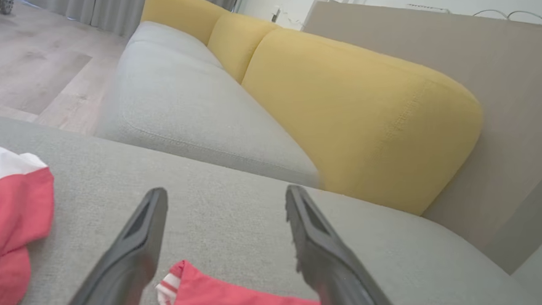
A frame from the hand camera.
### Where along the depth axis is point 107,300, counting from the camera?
About 0.059 m.

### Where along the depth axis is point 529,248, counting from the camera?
About 0.889 m.

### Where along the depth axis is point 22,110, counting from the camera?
About 1.021 m.

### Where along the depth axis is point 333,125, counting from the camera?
About 0.911 m.

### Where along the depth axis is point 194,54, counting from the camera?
About 1.616 m.

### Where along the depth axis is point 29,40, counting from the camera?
About 1.779 m.

